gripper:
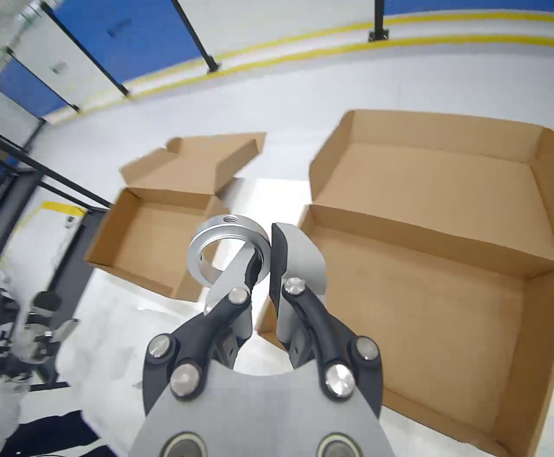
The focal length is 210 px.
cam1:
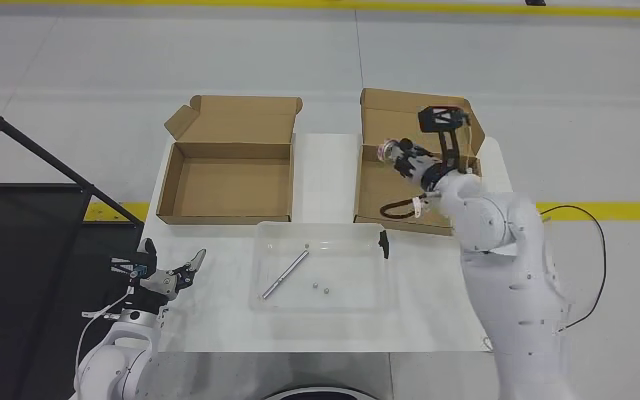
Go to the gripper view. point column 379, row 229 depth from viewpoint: 31.0 cm
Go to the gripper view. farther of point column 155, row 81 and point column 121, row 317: point column 155, row 81
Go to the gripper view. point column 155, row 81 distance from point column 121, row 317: 275.7 cm
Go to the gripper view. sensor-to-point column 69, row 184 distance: 70.1 cm
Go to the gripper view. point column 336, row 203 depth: 32.3 cm
